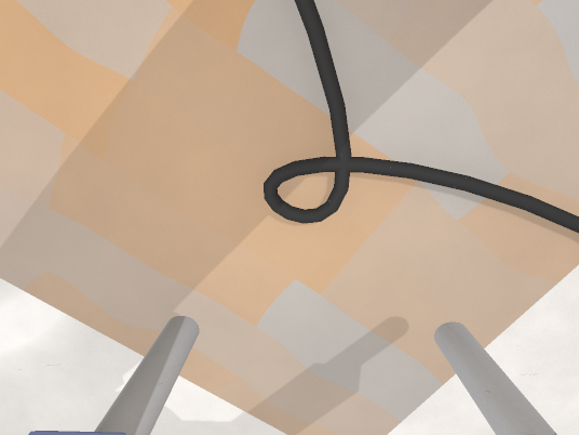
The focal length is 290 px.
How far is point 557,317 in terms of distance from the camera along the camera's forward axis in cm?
14.4

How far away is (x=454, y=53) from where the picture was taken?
111 millimetres

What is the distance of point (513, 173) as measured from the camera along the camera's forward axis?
0.123 metres

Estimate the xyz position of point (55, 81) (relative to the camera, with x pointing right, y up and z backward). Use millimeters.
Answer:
(-96, 56, -120)

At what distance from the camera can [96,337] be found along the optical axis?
6.27 inches

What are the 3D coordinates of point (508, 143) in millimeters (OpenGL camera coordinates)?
(92, 31, -119)

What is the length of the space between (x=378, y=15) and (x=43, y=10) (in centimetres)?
12.9

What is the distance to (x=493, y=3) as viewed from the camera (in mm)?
106

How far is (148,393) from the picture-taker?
0.285 feet

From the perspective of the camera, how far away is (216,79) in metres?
0.117

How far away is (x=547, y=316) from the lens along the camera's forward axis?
0.474 ft

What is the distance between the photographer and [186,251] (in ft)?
0.459

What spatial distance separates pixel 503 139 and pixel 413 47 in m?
0.054

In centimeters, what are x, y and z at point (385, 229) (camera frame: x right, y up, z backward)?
(4.4, -0.6, -13.3)
